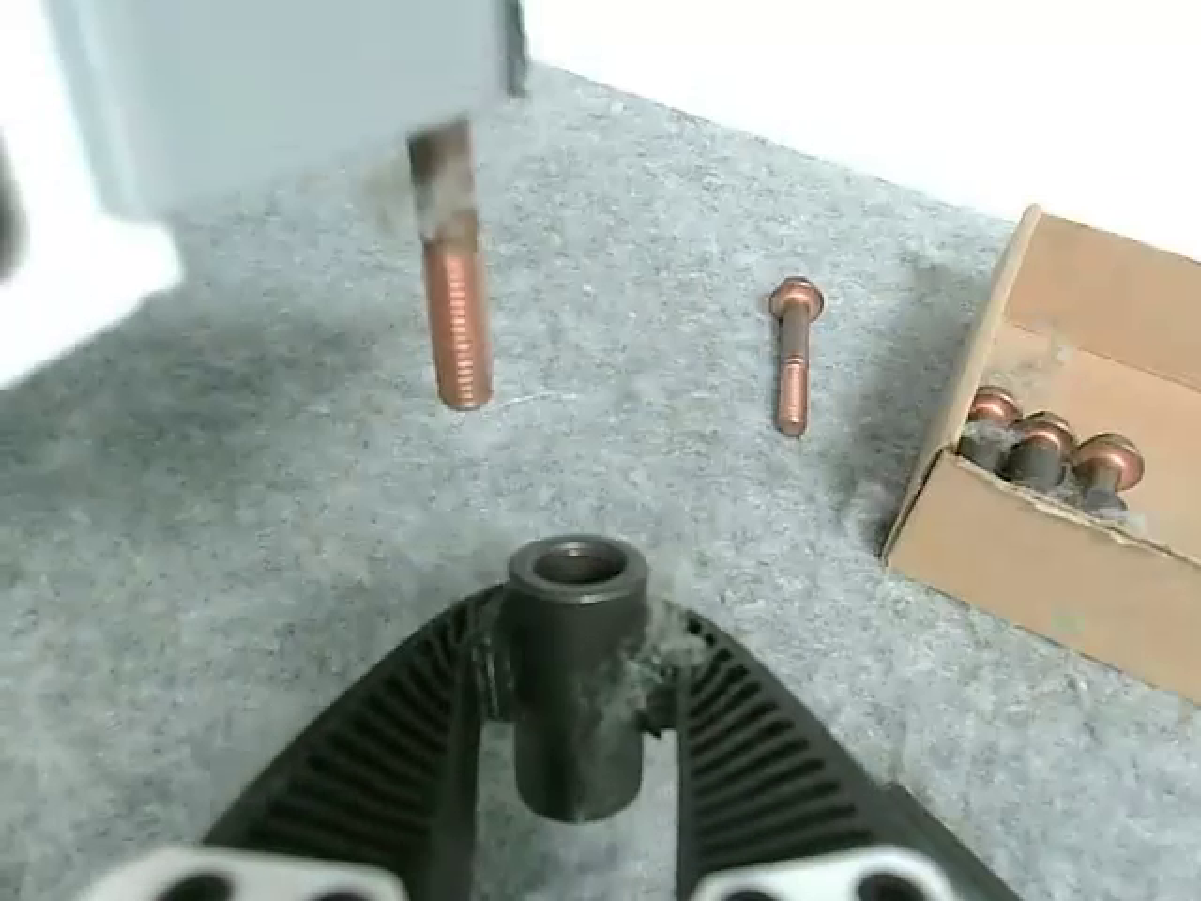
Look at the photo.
The estimate for the length of the dark matte cylindrical metal sleeve is 4 centimeters.
